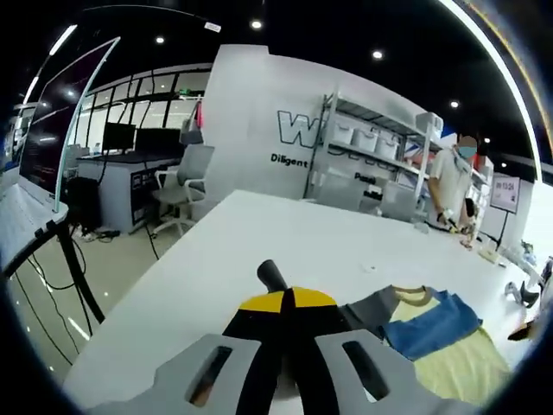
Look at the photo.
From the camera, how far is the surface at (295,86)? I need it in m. Somewhere near 2.236 meters.
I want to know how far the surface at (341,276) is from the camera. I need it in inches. Looks like 14.3 inches.
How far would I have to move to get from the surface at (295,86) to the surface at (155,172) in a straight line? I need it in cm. Around 216.8 centimeters, point to point.
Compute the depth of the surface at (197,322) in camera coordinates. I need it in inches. The depth is 7.4 inches.
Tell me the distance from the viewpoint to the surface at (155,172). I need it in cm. Around 166.7 centimeters.
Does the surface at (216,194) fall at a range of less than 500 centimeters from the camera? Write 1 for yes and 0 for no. 1
